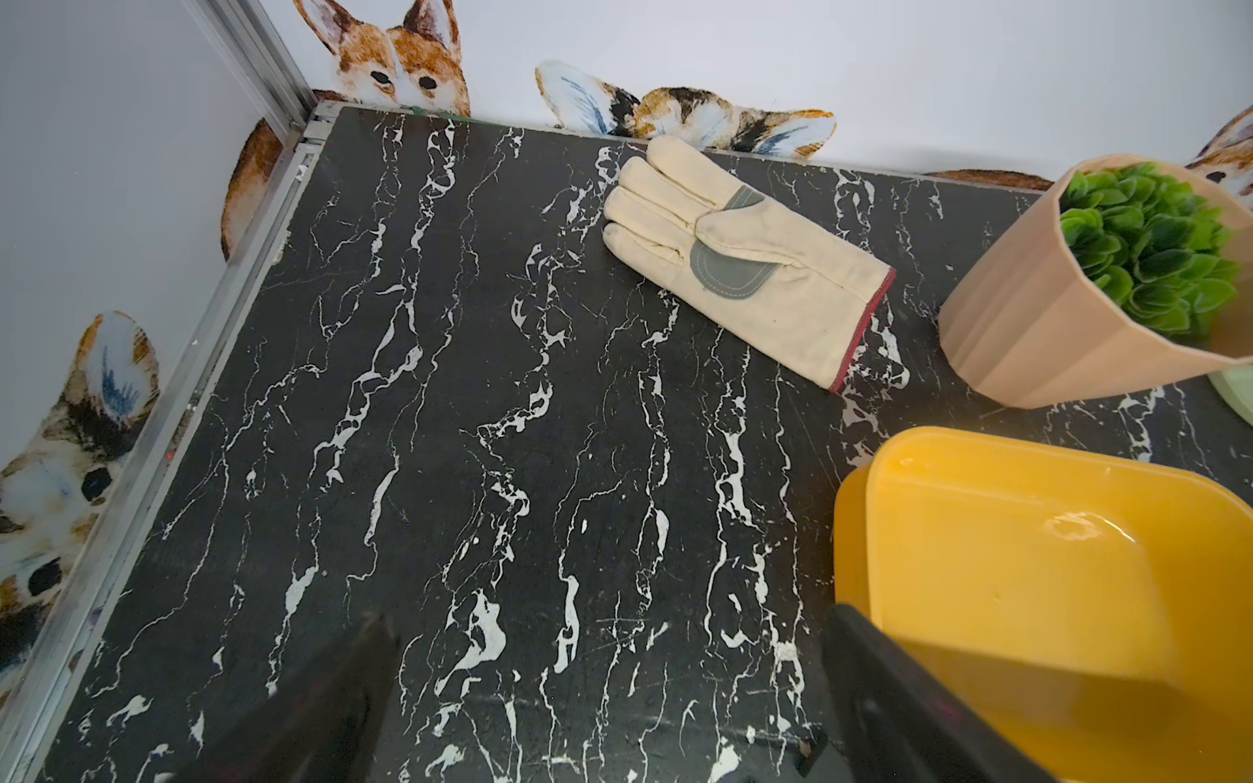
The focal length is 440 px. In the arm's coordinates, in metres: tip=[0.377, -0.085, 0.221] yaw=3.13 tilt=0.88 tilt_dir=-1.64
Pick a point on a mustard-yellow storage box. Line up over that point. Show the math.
Mustard-yellow storage box: pixel (1017, 542)
Spot straight below the gripper: (591, 601)
Offset right in the picture ≈ 0.296 m
Offset up in the picture ≈ 0.032 m
Picture right, in the arm's axes = (cos(yaw), sin(yaw)) = (cos(3.13), sin(3.13)) = (-1.000, 0.012)
Picture up, in the arm's axes = (-sin(yaw), cos(yaw)) = (-0.012, -1.000)
Move = offset right × picture right + offset up × picture up = 0.296 × (-1.000, 0.012) + 0.032 × (-0.012, -1.000) = (-0.296, -0.028) m
New position = tip + move = (0.377, -0.085) + (-0.296, -0.028) = (0.081, -0.113) m
Distance to move = √((-0.296)² + (-0.028)²) = 0.297 m
Already lined up (within 0.02 m)? 0.297 ≥ 0.02, so no
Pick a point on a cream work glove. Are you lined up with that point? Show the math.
Cream work glove: pixel (746, 258)
Spot straight below the gripper: (591, 601)
Offset right in the picture ≈ 0.128 m
Offset up in the picture ≈ 0.249 m
Picture right, in the arm's axes = (cos(yaw), sin(yaw)) = (cos(3.13), sin(3.13)) = (-1.000, 0.012)
Picture up, in the arm's axes = (-sin(yaw), cos(yaw)) = (-0.012, -1.000)
Move = offset right × picture right + offset up × picture up = 0.128 × (-1.000, 0.012) + 0.249 × (-0.012, -1.000) = (-0.131, -0.247) m
New position = tip + move = (0.377, -0.085) + (-0.131, -0.247) = (0.246, -0.332) m
Distance to move = √((-0.131)² + (-0.247)²) = 0.280 m
Lined up (within 0.02 m)? 0.280 ≥ 0.02, so no
